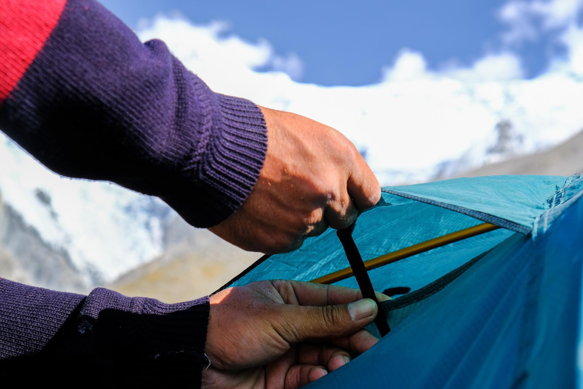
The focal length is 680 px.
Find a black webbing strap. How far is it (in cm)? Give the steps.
Location: (362, 275)
Edge pixels: (343, 228), (386, 333)
Size in the image = √((386 - 343)² + (333 - 228)²) = 113 px
Actual size ≈ 8.6 cm
Distance from the camera = focal length × actual size / size in the image = 680 × 8.6 / 113 = 51.8 cm
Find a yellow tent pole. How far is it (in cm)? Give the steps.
Location: (410, 252)
Edge pixels: (312, 280), (497, 226)
Size in the image = √((497 - 312)² + (280 - 226)²) = 193 px
Actual size ≈ 15.5 cm
Distance from the camera = focal length × actual size / size in the image = 680 × 15.5 / 193 = 54.6 cm
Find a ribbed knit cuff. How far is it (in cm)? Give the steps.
Location: (225, 161)
Edge pixels: (203, 226), (245, 99)
Size in the image = √((245 - 203)² + (226 - 99)²) = 134 px
Actual size ≈ 8.4 cm
Distance from the camera = focal length × actual size / size in the image = 680 × 8.4 / 134 = 42.6 cm
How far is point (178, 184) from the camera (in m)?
0.42
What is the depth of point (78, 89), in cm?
39.1
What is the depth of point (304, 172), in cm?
43.6
